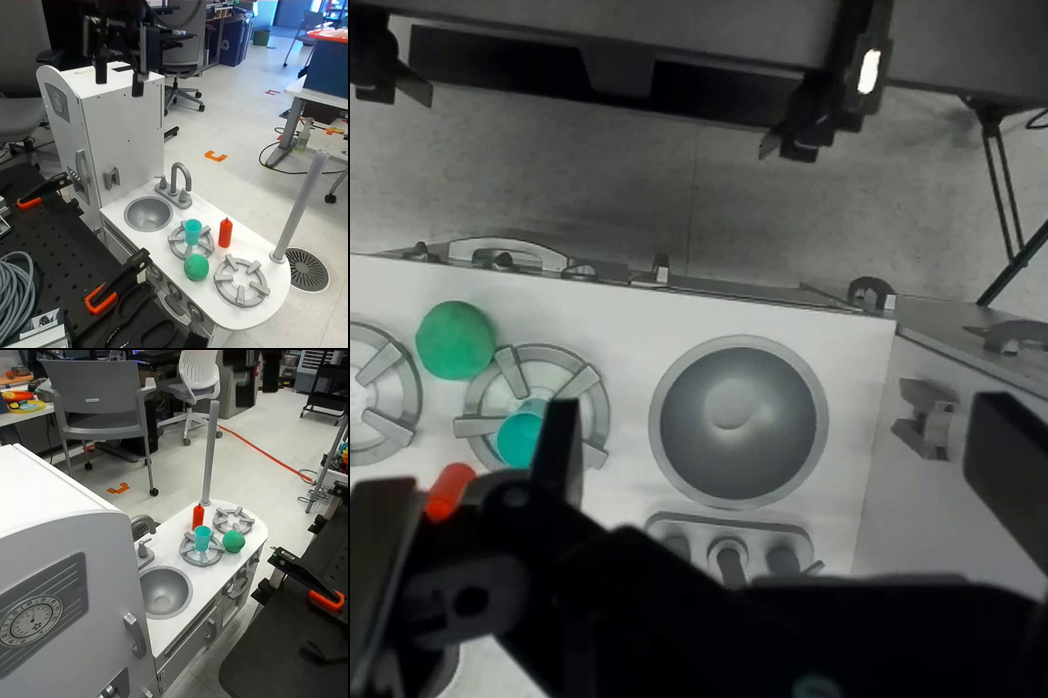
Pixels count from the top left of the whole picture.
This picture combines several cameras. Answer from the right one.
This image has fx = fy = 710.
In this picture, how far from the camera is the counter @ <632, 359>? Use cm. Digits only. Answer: 64.1
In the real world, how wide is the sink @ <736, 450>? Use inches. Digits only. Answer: 6.4
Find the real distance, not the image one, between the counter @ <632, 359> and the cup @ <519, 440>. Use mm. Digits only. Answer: 128
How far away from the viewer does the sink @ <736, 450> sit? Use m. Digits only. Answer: 0.667
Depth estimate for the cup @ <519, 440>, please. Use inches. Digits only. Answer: 22.9
